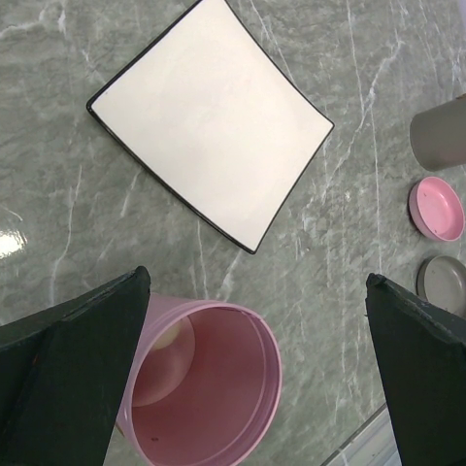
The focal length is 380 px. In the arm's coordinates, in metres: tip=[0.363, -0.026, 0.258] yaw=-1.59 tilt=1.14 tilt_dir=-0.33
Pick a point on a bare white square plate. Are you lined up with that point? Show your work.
Bare white square plate: at (202, 107)
Where the gripper would land if lowered vertically: (117, 288)
Offset right in the image ≈ 0.067 m
Offset up in the image ≈ 0.194 m
Image right, in the arm's axes = (cos(yaw), sin(yaw)) = (cos(-1.59), sin(-1.59)) = (-0.019, -1.000)
Image up, in the arm's axes = (-sin(yaw), cos(yaw)) = (1.000, -0.019)
Move = offset right · image right + offset up · image up = 0.067 · (-0.019, -1.000) + 0.194 · (1.000, -0.019) = (0.193, -0.071) m
Goal = tip + move = (0.363, -0.026) + (0.193, -0.071) = (0.556, -0.097) m
Distance to move = √(0.193² + (-0.071)²) = 0.206 m
Lined up (within 0.02 m)? 0.206 ≥ 0.02, so no
